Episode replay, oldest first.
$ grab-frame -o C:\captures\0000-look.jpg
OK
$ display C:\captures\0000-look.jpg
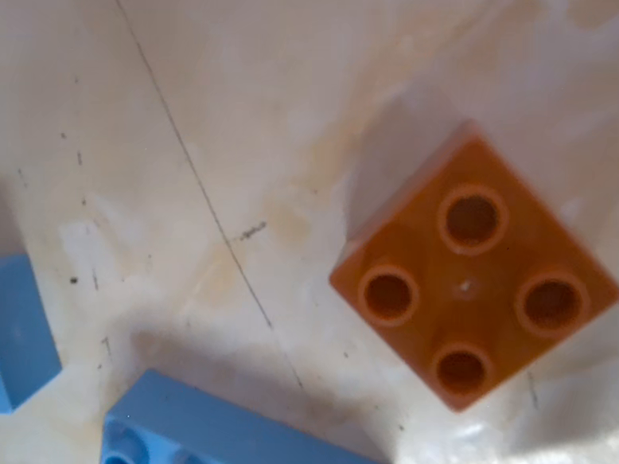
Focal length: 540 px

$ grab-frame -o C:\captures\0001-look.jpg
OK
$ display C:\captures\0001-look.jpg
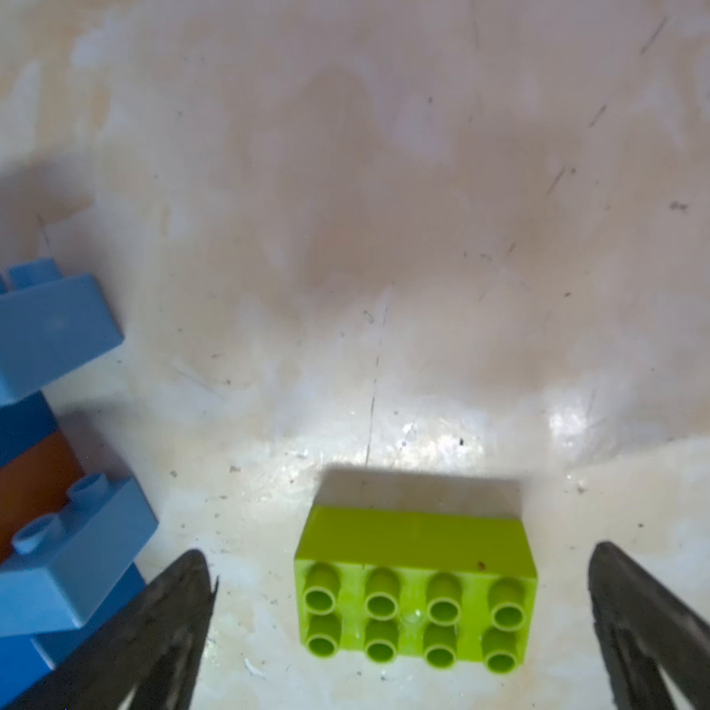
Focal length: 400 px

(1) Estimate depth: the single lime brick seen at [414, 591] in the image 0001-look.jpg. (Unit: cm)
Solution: Roughly 10.7 centimeters from the viewpoint.
